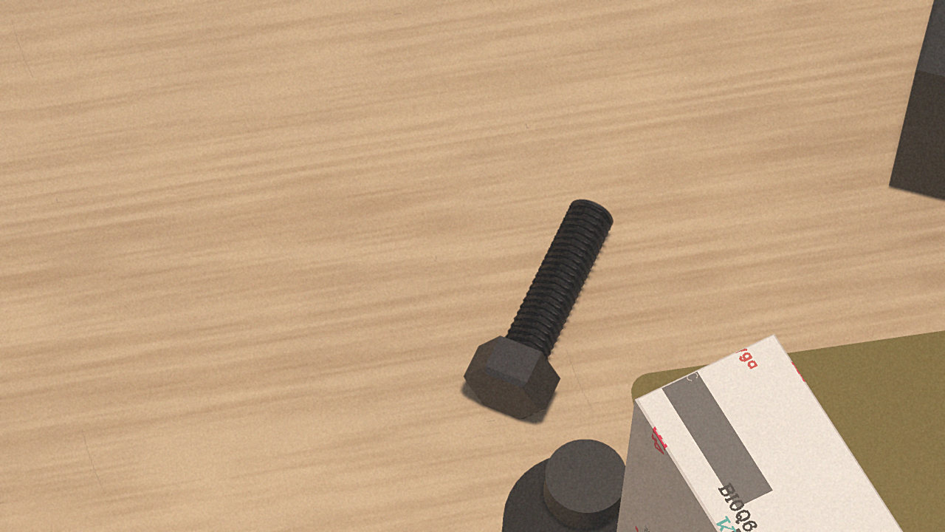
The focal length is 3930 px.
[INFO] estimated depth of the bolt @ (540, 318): 158 centimetres
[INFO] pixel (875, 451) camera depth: 158 centimetres
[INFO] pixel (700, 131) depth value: 165 centimetres
